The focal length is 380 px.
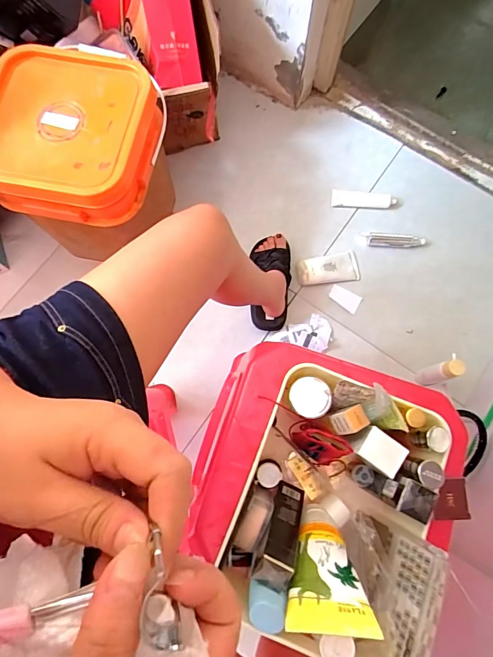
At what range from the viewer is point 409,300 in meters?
1.019

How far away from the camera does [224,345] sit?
96.0cm

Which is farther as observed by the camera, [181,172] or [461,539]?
[181,172]

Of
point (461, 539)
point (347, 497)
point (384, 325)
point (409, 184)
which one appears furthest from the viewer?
point (409, 184)

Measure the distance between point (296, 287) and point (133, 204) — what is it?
1.470 feet

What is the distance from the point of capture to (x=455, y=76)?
1400 millimetres

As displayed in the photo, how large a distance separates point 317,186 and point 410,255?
12.74 inches

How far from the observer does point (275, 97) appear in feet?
3.820

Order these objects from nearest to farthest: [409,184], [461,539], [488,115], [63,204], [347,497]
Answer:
[347,497], [63,204], [461,539], [409,184], [488,115]

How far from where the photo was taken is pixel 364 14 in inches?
54.78

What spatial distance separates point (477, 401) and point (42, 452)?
109.4 centimetres

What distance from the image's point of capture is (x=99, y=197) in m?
0.665

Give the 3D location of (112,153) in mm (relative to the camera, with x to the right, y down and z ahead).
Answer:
(-242, -318, 690)

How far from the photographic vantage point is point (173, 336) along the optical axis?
19.38 inches

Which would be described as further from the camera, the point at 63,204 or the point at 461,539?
the point at 461,539

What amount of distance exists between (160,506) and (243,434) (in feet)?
1.051

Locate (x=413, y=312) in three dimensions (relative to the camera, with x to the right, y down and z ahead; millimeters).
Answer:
(443, -42, 1011)

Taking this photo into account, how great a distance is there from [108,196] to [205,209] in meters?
0.252

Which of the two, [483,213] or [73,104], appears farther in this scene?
[483,213]

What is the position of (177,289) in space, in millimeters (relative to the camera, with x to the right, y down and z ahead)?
(-87, -50, 480)

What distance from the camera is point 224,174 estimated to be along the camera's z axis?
43.07 inches

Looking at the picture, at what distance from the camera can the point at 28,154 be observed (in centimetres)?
68.4

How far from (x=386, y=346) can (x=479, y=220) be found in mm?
477
